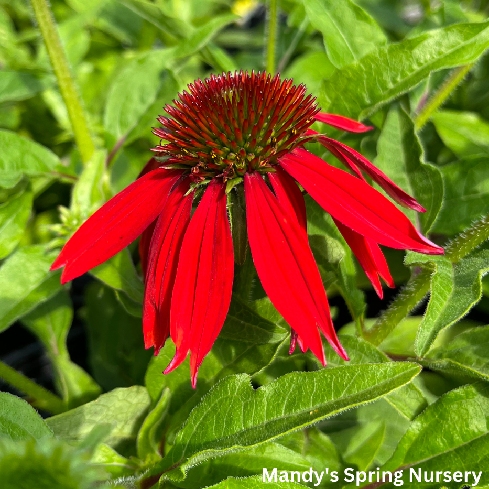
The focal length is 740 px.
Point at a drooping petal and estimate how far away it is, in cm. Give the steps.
Location: (202, 280)
Edge pixels: (193, 386), (218, 178)
Span in pixels = √((218 - 193)² + (386 - 178)²) = 209 px
Real span ≈ 4.0 cm
Distance from the camera = focal length × real span / span in pixels = 740 × 4.0 / 209 = 14.2 cm
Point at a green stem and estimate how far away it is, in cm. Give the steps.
Location: (441, 95)
Edge pixels: (414, 127), (469, 64)
Span in pixels = √((469 - 414)² + (127 - 64)²) = 84 px
Real span ≈ 2.4 cm
Distance from the camera = focal length × real span / span in pixels = 740 × 2.4 / 84 = 21.1 cm
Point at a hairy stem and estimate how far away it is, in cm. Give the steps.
Location: (399, 307)
Edge pixels: (370, 341), (430, 272)
Span in pixels = √((430 - 370)² + (341 - 272)²) = 91 px
Real span ≈ 2.2 cm
Distance from the camera = focal length × real span / span in pixels = 740 × 2.2 / 91 = 17.9 cm
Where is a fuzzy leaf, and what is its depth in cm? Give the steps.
Location: (275, 408)
Edge pixels: (151, 469), (413, 364)
Span in pixels = √((413 - 151)² + (469 - 364)²) = 282 px
Real span ≈ 5.6 cm
Distance from the camera = focal length × real span / span in pixels = 740 × 5.6 / 282 = 14.7 cm
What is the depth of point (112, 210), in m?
0.157
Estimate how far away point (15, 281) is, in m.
0.192
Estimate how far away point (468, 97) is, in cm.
26.3
